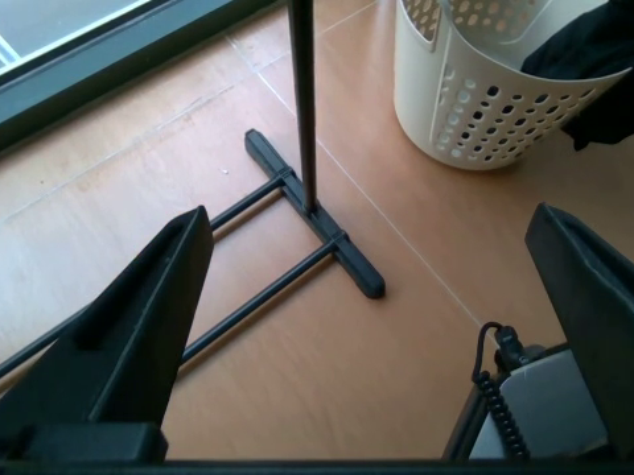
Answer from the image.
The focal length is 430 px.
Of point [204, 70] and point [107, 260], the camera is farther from point [204, 70].
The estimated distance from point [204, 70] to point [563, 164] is 78.0 cm.
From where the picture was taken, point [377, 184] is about 82.8 cm away.
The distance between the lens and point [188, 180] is 85.8 cm.
